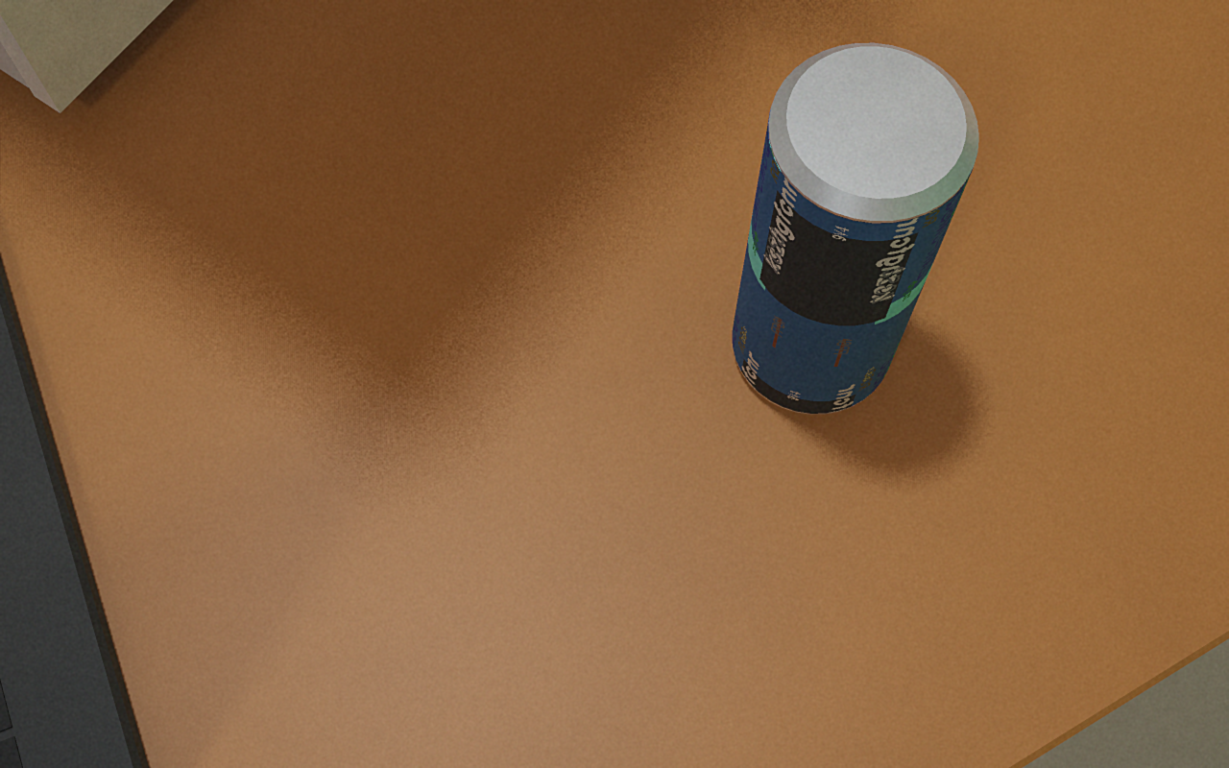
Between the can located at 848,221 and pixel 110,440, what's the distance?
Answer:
10.0 inches
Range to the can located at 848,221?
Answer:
14.4 inches
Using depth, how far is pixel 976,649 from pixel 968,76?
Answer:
8.3 inches
